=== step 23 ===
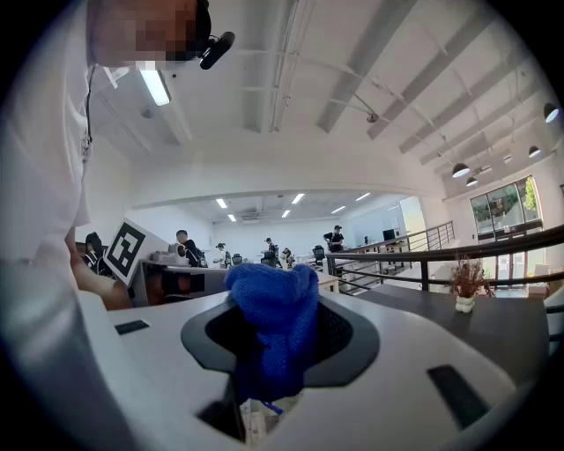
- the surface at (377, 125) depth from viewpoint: 2.42 meters
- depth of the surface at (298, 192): 2.34 meters
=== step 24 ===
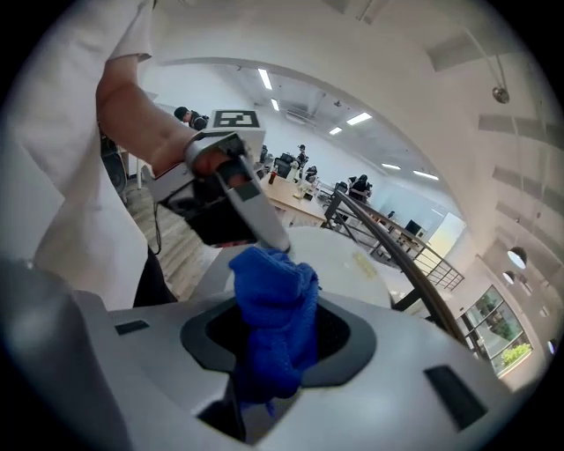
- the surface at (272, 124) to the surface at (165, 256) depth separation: 3.80 meters
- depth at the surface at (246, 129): 0.12 meters
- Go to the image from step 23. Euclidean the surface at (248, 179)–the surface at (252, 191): 0.22 meters
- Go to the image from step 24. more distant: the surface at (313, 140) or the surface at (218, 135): the surface at (313, 140)
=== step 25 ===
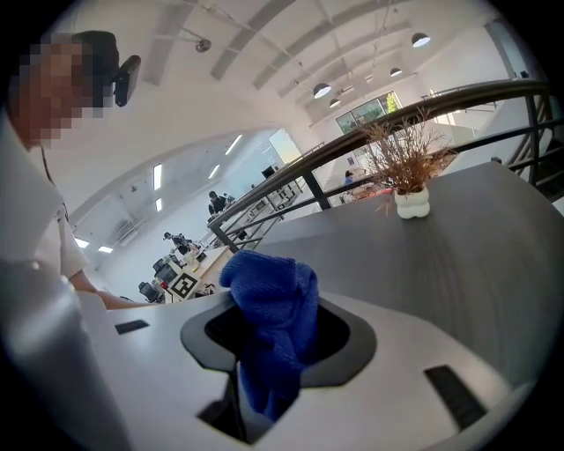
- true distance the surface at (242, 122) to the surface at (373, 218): 3.15 meters
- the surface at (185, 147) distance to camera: 1.55 meters
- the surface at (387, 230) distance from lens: 0.33 meters
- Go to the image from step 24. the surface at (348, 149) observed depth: 5.24 meters
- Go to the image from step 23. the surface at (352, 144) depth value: 2.66 meters
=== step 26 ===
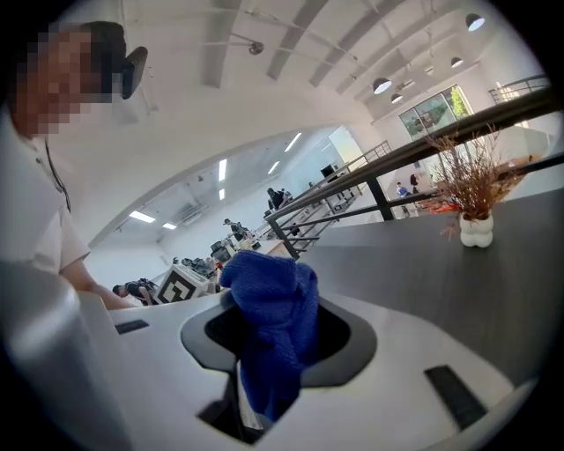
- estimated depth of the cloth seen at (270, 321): 0.06 meters
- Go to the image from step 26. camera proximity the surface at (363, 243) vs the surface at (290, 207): the surface at (363, 243)
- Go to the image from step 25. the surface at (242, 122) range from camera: 2.41 meters
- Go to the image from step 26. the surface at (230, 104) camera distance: 1.75 meters
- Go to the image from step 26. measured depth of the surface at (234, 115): 1.79 meters
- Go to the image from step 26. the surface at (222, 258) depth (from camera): 2.63 meters
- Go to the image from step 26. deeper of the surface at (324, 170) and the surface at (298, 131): the surface at (324, 170)
